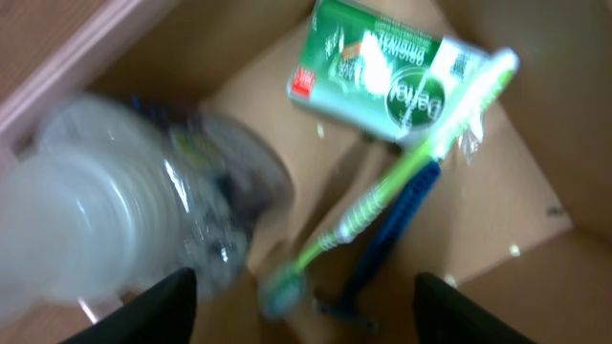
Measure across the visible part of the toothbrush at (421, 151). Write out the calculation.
Actual span ≈ 19.9 cm
Endpoints: (262, 310), (517, 56)
Apparent span = sqrt((517 - 262)^2 + (310 - 56)^2) = 360 px
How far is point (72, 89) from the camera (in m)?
0.102
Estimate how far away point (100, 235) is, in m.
0.072
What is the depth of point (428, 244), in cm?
18.8
